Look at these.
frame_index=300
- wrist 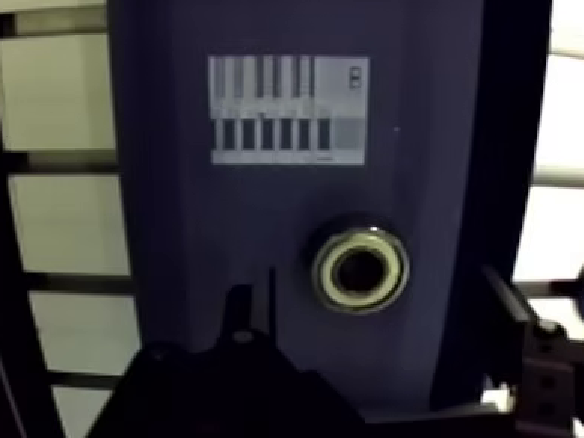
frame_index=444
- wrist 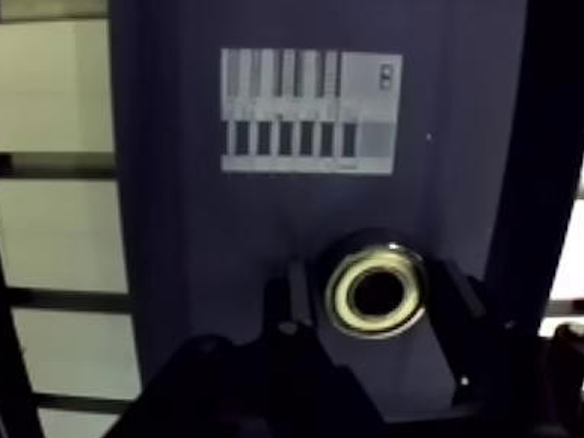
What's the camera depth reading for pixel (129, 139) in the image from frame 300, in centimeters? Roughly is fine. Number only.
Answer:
16
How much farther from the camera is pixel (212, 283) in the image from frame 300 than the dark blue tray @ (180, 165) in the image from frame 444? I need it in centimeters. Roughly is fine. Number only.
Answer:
4
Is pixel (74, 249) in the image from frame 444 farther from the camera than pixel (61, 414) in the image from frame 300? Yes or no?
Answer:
no
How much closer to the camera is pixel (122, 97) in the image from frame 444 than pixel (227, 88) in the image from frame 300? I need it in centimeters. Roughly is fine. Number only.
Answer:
5
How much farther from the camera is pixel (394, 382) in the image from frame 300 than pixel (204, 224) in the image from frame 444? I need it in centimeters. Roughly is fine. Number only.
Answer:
6
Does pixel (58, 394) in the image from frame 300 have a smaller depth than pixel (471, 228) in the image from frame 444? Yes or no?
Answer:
no
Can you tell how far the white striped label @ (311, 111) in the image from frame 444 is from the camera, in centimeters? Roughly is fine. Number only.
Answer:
16
